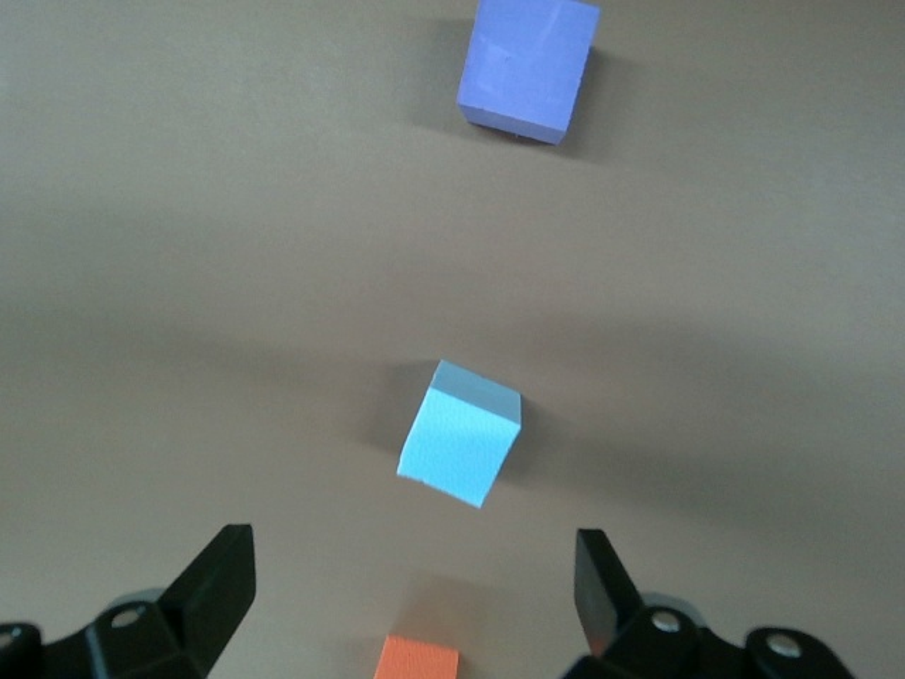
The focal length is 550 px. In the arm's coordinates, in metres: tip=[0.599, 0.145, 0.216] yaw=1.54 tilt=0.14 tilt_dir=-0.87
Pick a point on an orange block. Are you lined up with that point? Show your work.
Orange block: pixel (406, 658)
Where the gripper would land: (470, 361)
Gap right in the image ≈ -0.051 m
Gap up in the image ≈ -0.237 m
Image right, in the arm's axes = (cos(yaw), sin(yaw)) = (cos(1.54), sin(1.54)) = (0.031, 1.000)
Image up, in the arm's axes = (-sin(yaw), cos(yaw)) = (-1.000, 0.031)
Move = gap right * image right + gap up * image up = -0.051 * (0.031, 1.000) + (-0.237) * (-1.000, 0.031) = (0.235, -0.058) m
Target = tip + move = (0.599, 0.145) + (0.235, -0.058) = (0.834, 0.087) m
Length of the move = sqrt(0.235^2 + (-0.058)^2) = 0.242 m
Lined up (within 0.02 m)? 0.242 >= 0.02, so no
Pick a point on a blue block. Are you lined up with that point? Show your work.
Blue block: pixel (467, 425)
Where the gripper would land: (470, 361)
Gap right in the image ≈ 0.003 m
Gap up in the image ≈ -0.024 m
Image right, in the arm's axes = (cos(yaw), sin(yaw)) = (cos(1.54), sin(1.54)) = (0.031, 1.000)
Image up, in the arm's axes = (-sin(yaw), cos(yaw)) = (-1.000, 0.031)
Move = gap right * image right + gap up * image up = 0.003 * (0.031, 1.000) + (-0.024) * (-1.000, 0.031) = (0.024, 0.002) m
Target = tip + move = (0.599, 0.145) + (0.024, 0.002) = (0.623, 0.147) m
Length of the move = sqrt(0.024^2 + 0.002^2) = 0.024 m
Lined up (within 0.02 m)? 0.024 >= 0.02, so no
